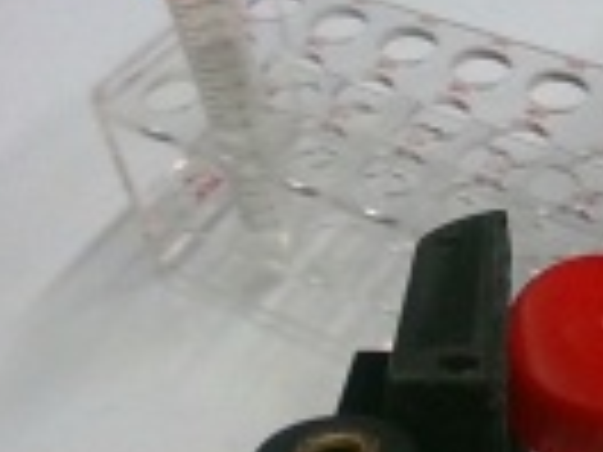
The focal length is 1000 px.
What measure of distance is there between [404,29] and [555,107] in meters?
0.057

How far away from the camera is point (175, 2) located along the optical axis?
0.245 m

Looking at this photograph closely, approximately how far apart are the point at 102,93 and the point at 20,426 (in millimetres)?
99

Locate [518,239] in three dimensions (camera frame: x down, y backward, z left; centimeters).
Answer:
(0.3, -23.4, -5.2)

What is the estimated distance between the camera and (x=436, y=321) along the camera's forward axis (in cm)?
8.3

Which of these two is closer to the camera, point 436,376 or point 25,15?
point 436,376

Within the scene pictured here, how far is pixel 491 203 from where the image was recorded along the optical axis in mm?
244

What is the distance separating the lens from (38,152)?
0.391 meters

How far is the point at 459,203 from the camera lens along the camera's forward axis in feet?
0.804

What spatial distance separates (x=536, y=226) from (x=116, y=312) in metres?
0.150

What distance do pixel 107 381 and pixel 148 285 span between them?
1.47 inches

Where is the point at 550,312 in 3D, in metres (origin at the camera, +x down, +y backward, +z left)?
(0.008, -0.089, -0.023)

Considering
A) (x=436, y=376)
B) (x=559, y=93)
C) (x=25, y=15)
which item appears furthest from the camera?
(x=25, y=15)

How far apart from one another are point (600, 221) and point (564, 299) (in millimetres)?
153

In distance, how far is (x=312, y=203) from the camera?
25.9cm

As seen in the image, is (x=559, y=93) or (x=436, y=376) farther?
(x=559, y=93)

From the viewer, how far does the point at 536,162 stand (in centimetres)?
25.2

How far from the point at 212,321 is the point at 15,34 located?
0.624ft

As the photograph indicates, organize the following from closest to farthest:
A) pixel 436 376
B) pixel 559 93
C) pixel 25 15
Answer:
pixel 436 376 → pixel 559 93 → pixel 25 15

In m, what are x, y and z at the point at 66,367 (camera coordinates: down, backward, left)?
(0.043, -0.318, 0.068)

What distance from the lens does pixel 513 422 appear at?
3.64 inches

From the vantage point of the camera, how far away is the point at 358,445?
0.073 metres
